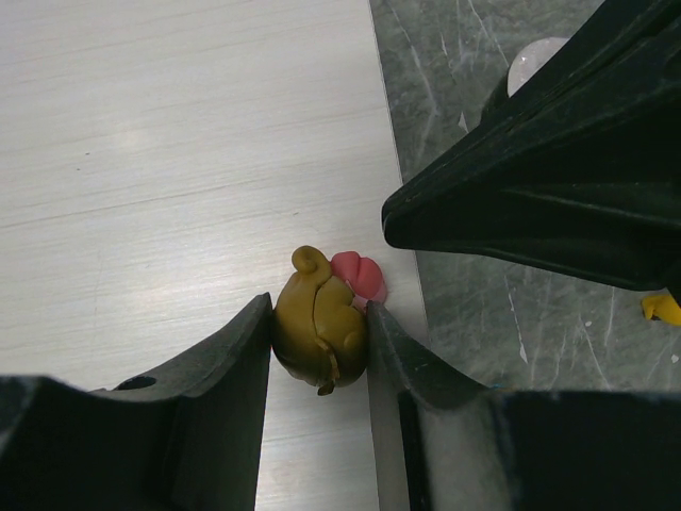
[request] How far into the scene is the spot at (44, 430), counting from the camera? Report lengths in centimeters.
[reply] 3.8
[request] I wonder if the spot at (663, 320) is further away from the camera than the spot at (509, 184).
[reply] yep
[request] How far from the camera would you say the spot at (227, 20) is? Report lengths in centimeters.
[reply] 19.7
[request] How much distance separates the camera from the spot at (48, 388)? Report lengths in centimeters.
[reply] 3.8
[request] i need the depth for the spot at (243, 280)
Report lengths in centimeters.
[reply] 18.3
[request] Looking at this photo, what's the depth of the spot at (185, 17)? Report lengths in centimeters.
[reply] 19.9
